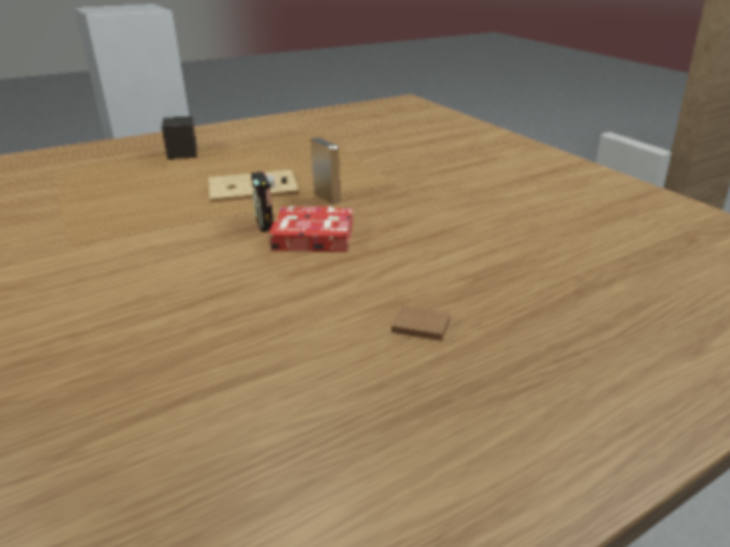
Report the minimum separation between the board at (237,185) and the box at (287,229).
~103 millimetres

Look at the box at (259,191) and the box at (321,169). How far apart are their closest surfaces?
~97 millimetres

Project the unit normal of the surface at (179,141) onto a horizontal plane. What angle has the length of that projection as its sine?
~90°

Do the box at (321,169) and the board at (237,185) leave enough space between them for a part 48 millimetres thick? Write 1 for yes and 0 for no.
0

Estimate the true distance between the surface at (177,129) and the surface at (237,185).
~203 millimetres

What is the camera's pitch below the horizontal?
~30°

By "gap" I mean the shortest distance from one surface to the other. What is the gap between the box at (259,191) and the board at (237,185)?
~75 millimetres

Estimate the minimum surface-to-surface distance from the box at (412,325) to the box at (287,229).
~162 millimetres

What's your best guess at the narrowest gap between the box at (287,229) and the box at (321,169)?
~67 millimetres

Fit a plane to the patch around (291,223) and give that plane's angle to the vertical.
~90°

